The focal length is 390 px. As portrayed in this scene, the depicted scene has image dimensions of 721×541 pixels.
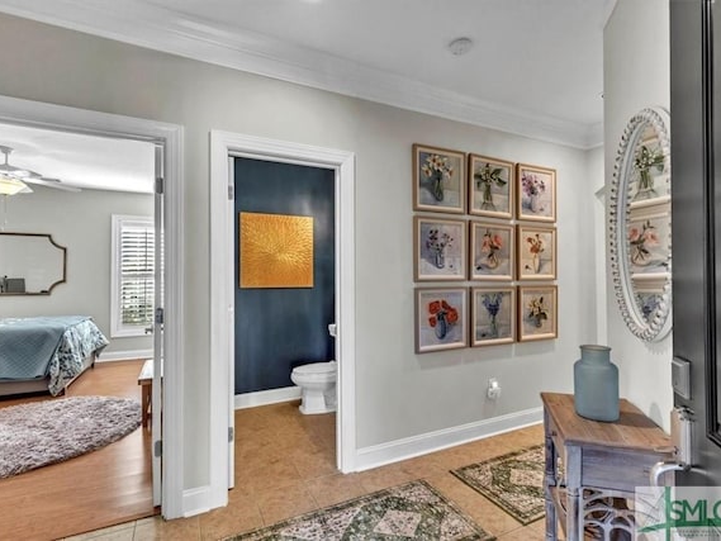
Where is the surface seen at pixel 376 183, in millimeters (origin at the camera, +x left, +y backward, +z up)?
(-112, -2653, 598)

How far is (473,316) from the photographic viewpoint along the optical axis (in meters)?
3.00

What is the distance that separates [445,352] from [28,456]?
3.10m

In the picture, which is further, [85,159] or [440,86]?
[85,159]

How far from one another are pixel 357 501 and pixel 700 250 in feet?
7.01

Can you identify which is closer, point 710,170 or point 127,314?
point 710,170

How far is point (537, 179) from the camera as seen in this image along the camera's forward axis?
10.9 feet

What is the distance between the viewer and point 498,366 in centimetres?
315

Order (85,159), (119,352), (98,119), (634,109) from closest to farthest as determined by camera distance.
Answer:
(634,109), (98,119), (85,159), (119,352)

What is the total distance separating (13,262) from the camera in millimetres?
5455

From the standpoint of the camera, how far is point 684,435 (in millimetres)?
702

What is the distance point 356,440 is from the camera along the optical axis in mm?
2560

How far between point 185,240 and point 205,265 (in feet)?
0.56

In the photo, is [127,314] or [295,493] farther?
[127,314]

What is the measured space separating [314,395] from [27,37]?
313cm

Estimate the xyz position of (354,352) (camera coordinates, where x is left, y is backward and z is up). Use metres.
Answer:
(0.04, -2.55, -0.54)

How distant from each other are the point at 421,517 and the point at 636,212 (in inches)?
71.0

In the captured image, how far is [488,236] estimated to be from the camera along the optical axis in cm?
309

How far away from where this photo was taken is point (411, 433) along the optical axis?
9.08 feet

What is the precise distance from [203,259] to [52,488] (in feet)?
5.78

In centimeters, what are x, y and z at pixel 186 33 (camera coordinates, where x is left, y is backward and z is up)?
(92, -206, 126)

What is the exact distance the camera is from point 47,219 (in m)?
5.59

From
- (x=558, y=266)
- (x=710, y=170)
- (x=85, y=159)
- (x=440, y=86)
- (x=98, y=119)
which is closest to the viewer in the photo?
(x=710, y=170)
